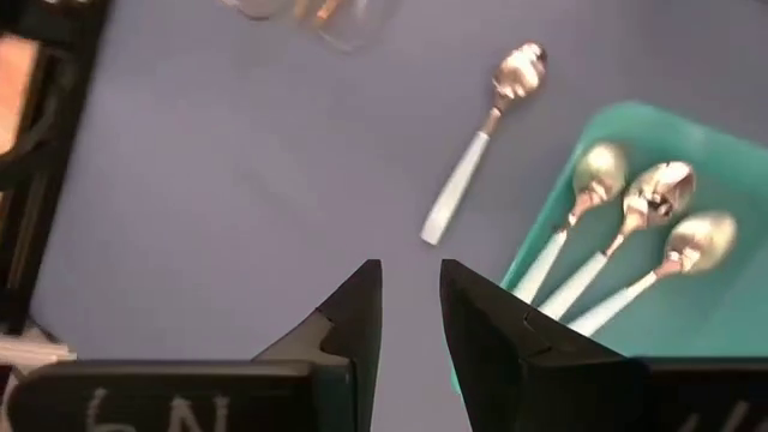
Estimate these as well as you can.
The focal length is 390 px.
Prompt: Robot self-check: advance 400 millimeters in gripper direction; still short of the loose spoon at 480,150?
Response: no

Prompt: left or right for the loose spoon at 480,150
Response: right

